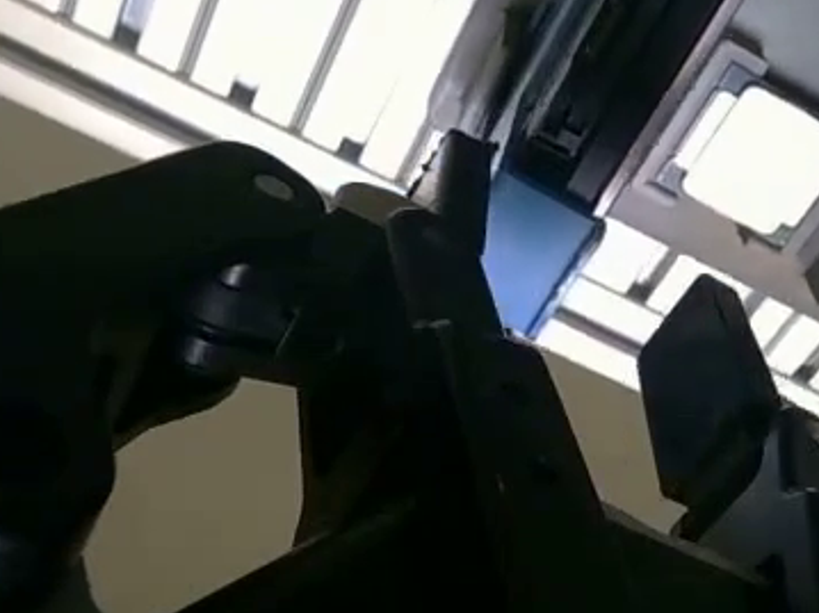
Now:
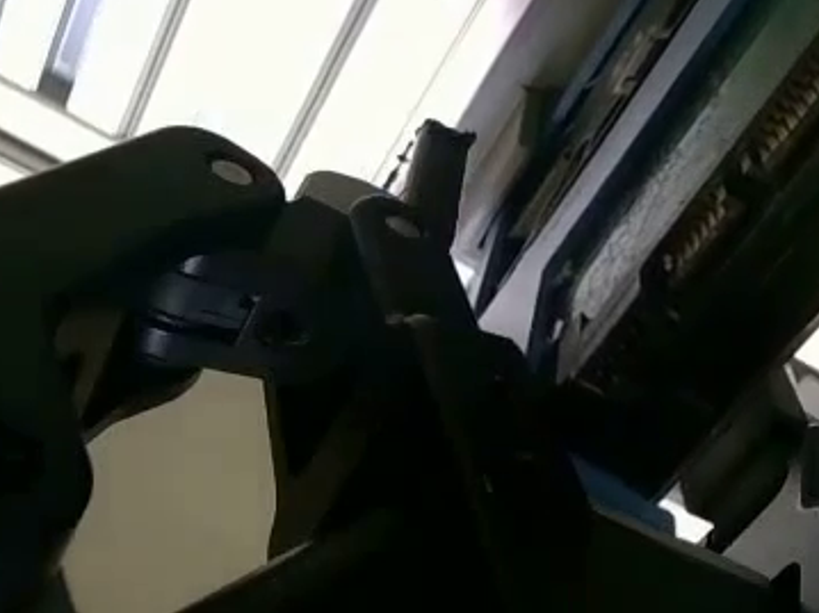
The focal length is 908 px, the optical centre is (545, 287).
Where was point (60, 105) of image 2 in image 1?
[131, 51]
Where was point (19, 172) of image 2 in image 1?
[98, 109]
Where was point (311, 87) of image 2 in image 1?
[333, 23]
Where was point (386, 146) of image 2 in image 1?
[396, 69]
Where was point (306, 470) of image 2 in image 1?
on the gripper
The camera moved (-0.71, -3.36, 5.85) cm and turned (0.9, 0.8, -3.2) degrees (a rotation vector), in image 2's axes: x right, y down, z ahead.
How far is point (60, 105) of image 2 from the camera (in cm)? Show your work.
Same point in image 1: (131, 51)
Lens distortion: small
Without the rotation = (131, 51) rotated by (-0.9, -0.8, 3.2) degrees = (131, 42)
Shift in x = 131 - 60 = 71 px
Pixels from centre = 131 - 545 = -414 px
Depth = (focal length × move right - pixels from centre × move ahead) / shift = (908 × (-0.71) - (-414) × 5.85) / 71 = (-644.68 - (-2421.9)) / 71 = 1777.22 / 71 = 25.0 cm
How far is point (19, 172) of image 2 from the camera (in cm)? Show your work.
Same point in image 1: (98, 109)
Lens distortion: small
Without the rotation = (98, 109) rotated by (-0.9, -0.8, 3.2) degrees = (94, 97)
Shift in x = 94 - 19 = 75 px
Pixels from centre = 94 - 545 = -451 px
Depth = (focal length × move right - pixels from centre × move ahead) / shift = (908 × (-0.71) - (-451) × 5.85) / 75 = (-644.68 - (-2638.35)) / 75 = 1993.67 / 75 = 26.6 cm
